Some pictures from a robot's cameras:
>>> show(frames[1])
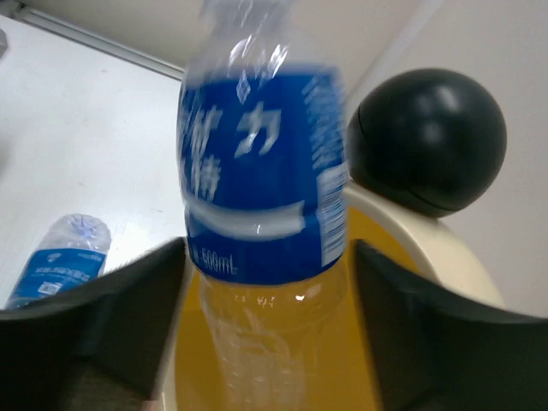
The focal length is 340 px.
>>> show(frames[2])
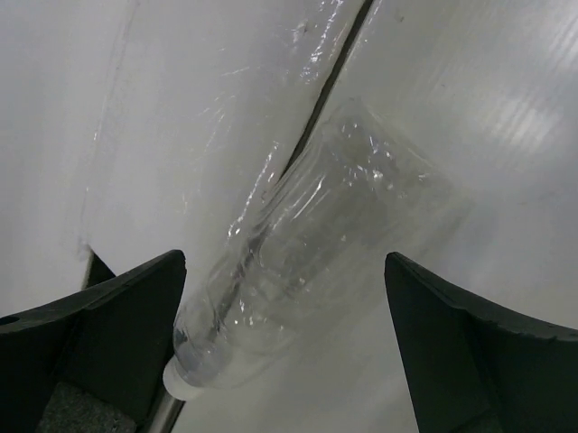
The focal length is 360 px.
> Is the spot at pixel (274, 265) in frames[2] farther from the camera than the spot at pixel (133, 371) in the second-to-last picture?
yes
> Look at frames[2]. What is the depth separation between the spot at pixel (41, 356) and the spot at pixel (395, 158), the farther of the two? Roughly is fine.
12cm
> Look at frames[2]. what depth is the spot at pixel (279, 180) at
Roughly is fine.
22cm
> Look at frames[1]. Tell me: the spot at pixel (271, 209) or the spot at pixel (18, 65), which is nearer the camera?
the spot at pixel (271, 209)
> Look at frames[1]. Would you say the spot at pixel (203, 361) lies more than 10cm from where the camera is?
yes
